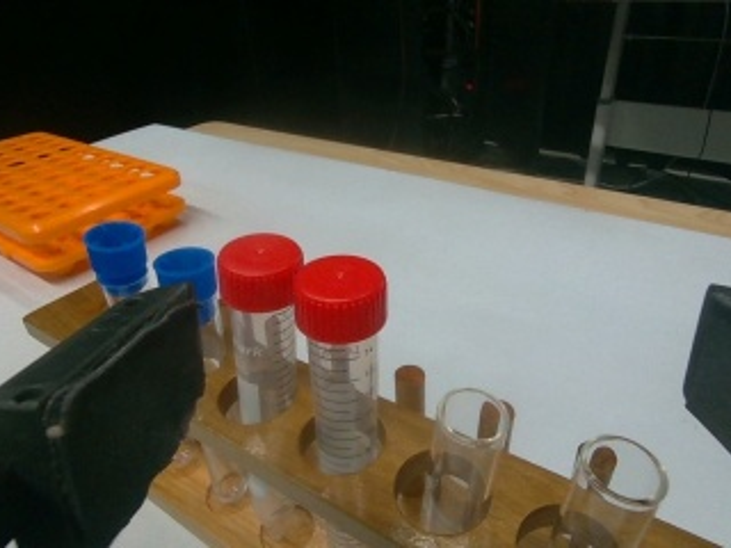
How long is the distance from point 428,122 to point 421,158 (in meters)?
1.295

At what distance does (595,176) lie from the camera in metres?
1.654

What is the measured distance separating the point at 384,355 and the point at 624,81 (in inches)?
70.48

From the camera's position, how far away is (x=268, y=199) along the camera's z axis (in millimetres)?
472

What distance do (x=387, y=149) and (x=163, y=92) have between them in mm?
706

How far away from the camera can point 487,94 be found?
2137mm

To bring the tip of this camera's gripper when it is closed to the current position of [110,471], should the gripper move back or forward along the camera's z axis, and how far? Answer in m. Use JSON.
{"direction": "back", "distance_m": 0.049}

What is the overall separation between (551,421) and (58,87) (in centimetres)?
133.6

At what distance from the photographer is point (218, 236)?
1.366 feet

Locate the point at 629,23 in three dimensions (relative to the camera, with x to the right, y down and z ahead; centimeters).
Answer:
(88.4, -83.9, 160.5)

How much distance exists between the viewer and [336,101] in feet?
5.503

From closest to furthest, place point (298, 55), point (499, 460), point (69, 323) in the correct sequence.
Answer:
point (499, 460), point (69, 323), point (298, 55)

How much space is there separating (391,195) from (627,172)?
6.109 ft

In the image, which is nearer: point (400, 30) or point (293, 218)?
point (293, 218)

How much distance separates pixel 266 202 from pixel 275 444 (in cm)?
36.4

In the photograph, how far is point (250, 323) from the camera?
0.120 metres

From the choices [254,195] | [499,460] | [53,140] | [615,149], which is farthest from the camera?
[615,149]

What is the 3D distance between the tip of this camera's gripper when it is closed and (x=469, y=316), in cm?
20.0

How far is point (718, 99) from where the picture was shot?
1592mm

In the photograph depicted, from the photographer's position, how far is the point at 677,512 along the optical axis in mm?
190

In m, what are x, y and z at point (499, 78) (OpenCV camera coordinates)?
(0.545, -0.795, 1.987)

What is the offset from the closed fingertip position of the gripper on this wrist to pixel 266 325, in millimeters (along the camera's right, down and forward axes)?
(-39, 6, 9)

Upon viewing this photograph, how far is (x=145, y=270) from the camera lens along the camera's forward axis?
157 millimetres

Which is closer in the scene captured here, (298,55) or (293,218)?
(293,218)

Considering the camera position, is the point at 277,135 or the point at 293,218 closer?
the point at 293,218

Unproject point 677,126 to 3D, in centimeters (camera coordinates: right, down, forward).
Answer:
(96.8, -45.7, 148.0)

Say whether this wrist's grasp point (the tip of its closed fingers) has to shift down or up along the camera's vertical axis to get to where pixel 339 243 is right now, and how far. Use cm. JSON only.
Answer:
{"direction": "up", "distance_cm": 3.1}
